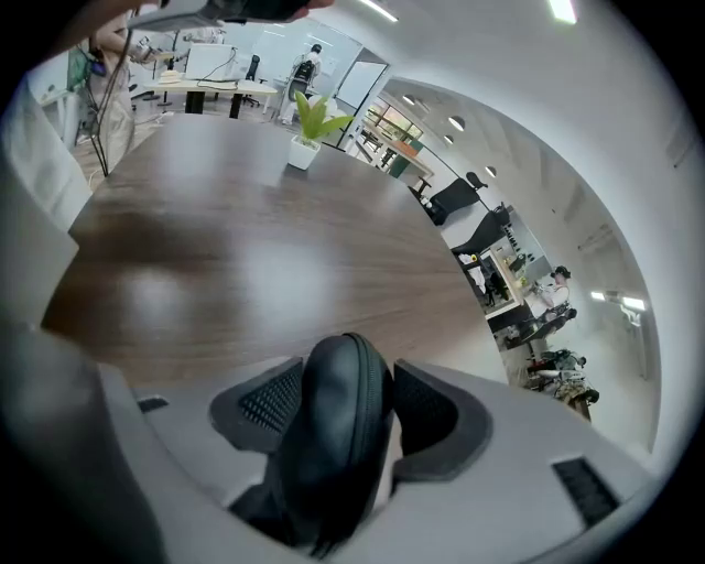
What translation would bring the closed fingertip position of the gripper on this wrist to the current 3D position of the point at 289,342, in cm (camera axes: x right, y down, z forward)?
(-4.4, 0.2, 2.4)

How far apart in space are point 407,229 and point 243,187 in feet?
1.080

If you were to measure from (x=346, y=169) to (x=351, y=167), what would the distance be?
1.38 inches

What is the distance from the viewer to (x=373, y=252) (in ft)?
0.821

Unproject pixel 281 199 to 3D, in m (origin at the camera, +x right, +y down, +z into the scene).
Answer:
(-0.094, -0.106, 0.207)

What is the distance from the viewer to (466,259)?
1495 millimetres

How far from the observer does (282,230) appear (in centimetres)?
18.3

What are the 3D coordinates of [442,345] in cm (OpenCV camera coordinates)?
(14.4, 10.7, 22.9)

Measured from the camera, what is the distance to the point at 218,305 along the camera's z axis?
0.114 meters

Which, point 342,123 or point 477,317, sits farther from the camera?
point 477,317

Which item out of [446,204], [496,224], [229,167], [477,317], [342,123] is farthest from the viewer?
[446,204]

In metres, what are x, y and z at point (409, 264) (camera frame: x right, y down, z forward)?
(0.107, -0.022, 0.289)

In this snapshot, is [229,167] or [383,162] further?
[383,162]

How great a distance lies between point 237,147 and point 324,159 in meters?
0.202

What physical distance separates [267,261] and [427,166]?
2.879 meters

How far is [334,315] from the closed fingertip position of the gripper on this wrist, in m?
0.060

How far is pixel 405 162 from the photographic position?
8.264 ft

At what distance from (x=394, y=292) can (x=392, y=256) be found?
73 mm

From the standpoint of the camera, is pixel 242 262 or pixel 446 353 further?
pixel 446 353

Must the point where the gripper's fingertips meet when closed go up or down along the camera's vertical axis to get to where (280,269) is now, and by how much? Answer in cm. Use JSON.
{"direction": "up", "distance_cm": 6.1}

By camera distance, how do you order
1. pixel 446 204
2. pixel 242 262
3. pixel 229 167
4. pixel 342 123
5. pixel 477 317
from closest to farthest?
pixel 242 262 → pixel 229 167 → pixel 342 123 → pixel 477 317 → pixel 446 204

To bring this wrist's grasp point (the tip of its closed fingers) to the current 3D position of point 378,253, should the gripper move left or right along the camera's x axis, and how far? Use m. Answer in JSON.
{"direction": "right", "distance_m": 0.052}

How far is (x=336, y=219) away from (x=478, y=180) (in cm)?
232.2

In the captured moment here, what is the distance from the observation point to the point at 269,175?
220 mm

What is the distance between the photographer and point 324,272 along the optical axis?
18.5 centimetres

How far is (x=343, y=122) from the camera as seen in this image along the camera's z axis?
0.773 ft

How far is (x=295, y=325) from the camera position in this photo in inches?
5.51
